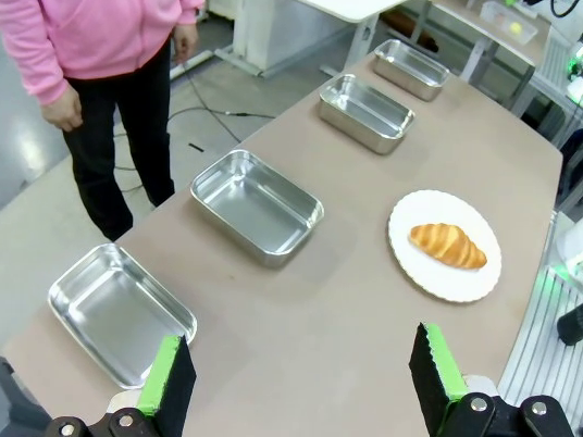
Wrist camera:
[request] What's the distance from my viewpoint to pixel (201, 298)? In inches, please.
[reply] Close to 21.0in.
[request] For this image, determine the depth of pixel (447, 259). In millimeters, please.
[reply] The camera is 618mm from pixel (447, 259).
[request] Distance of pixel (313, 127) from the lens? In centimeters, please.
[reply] 77.3cm, roughly.
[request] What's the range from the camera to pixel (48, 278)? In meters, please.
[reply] 1.373m or so.
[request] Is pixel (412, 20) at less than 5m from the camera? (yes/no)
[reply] yes
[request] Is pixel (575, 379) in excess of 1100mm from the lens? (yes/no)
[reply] no
